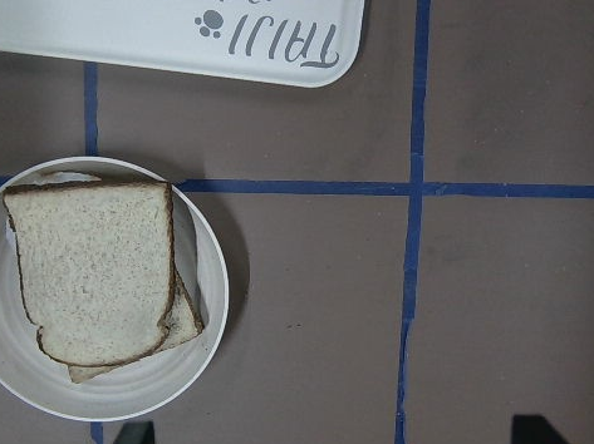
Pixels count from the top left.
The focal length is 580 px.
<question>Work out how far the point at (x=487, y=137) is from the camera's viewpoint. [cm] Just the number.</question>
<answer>44.0</answer>
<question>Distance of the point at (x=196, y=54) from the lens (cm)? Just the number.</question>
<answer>42.5</answer>
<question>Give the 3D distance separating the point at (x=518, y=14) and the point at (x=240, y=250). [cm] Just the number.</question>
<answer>26.9</answer>
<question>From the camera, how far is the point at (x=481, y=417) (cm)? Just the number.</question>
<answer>47.0</answer>
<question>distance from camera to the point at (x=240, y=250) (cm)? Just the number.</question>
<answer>45.0</answer>
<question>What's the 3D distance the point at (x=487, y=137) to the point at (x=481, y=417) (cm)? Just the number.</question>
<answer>22.2</answer>
